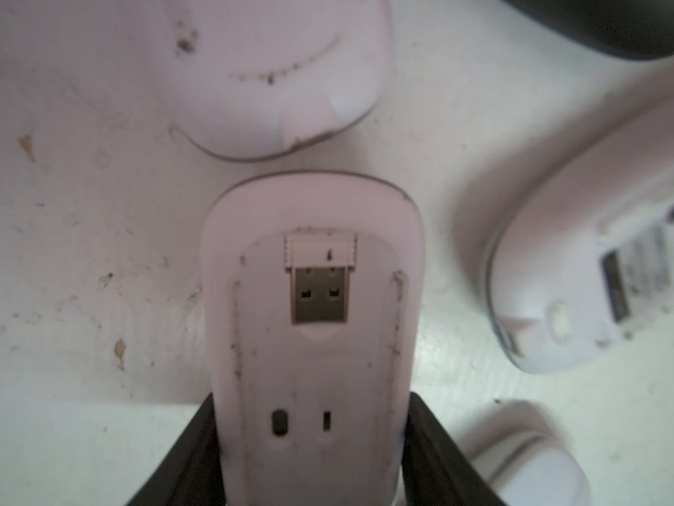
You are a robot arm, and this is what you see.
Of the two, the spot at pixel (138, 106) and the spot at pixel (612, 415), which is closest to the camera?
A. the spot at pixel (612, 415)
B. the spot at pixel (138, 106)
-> B.
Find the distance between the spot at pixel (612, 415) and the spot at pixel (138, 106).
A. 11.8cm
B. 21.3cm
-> B.
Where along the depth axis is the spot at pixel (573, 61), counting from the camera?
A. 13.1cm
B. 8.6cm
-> B.
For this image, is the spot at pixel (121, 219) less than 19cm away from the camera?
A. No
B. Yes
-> B.
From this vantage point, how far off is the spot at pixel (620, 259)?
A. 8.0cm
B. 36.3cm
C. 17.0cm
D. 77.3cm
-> A.
